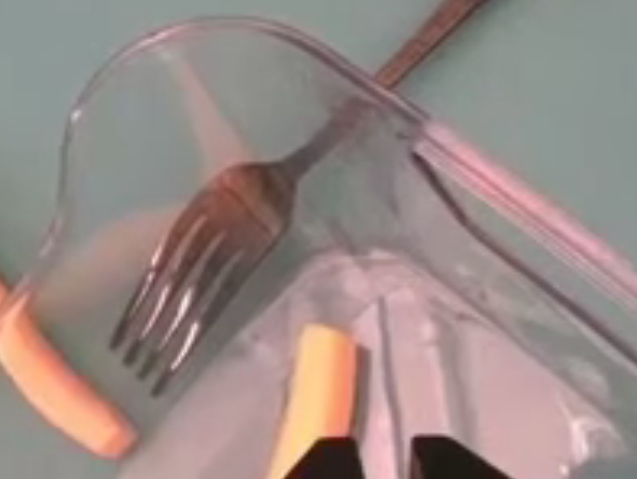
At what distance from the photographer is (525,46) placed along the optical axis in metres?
0.273

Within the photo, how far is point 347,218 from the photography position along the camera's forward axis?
27.3 cm

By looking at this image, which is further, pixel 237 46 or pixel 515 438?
pixel 237 46

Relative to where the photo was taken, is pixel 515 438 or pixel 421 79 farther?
pixel 421 79

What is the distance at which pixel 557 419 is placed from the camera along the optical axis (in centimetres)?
24.8

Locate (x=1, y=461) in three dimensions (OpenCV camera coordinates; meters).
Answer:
(-0.088, 0.061, 0.284)

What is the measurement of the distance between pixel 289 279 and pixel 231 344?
0.075 ft

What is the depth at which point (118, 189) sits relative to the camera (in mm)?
292

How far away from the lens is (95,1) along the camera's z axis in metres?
0.311

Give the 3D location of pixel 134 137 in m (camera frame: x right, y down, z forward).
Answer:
(-0.052, -0.028, 0.295)

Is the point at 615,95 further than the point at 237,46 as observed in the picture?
No

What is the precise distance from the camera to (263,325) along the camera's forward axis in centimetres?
27.1

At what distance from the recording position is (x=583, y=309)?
0.253 m

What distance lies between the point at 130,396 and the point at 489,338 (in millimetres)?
96

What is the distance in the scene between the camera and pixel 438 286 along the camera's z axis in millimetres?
263

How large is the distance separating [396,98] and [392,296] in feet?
0.169

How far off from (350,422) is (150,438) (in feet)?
0.183

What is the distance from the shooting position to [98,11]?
1.018ft

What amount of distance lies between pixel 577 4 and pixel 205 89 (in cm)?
10.1

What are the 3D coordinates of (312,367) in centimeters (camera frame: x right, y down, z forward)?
(-0.2, 3.1, 25.0)

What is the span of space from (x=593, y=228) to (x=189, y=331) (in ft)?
0.345
